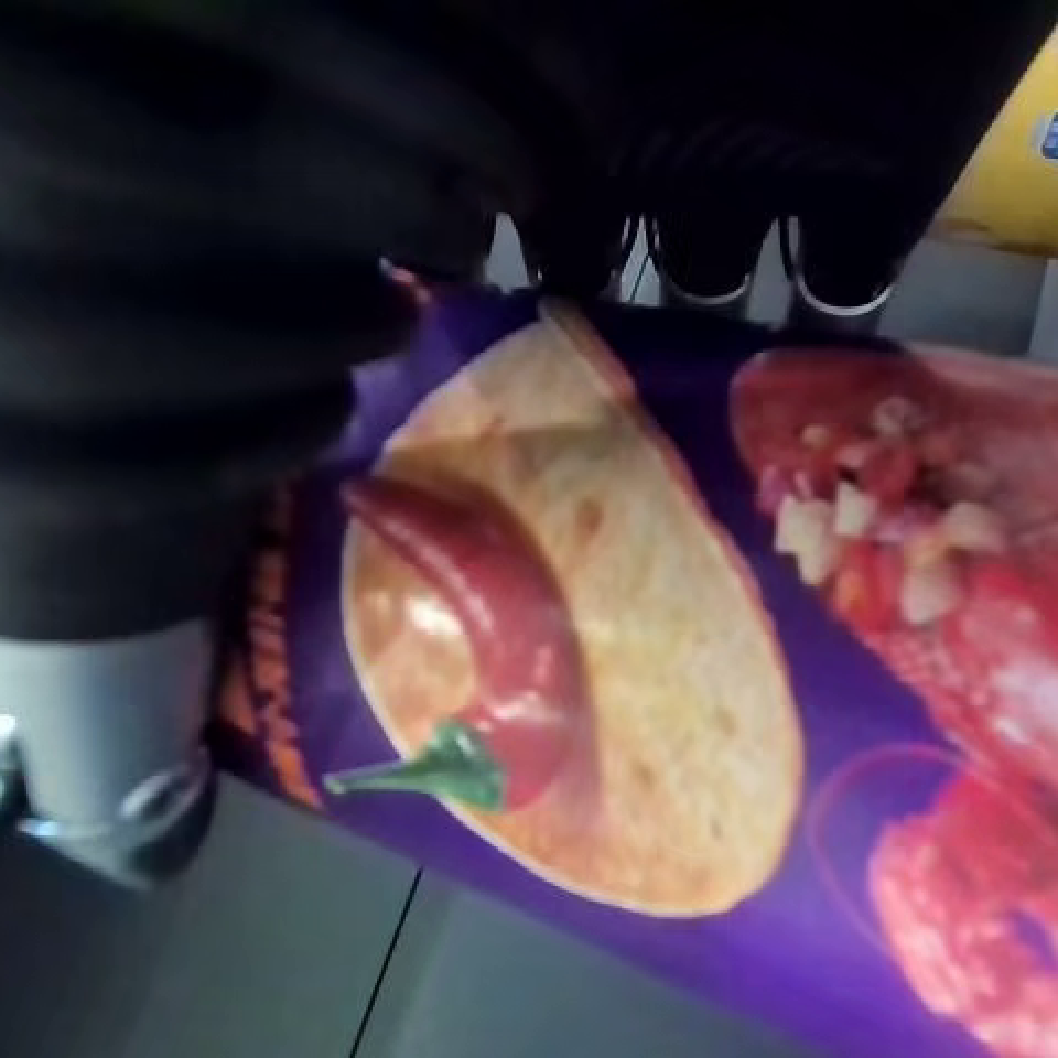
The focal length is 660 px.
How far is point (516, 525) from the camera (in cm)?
6.9
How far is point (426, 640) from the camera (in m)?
0.071
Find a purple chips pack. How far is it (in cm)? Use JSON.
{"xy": [843, 660], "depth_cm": 6.0}
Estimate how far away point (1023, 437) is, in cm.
6.0
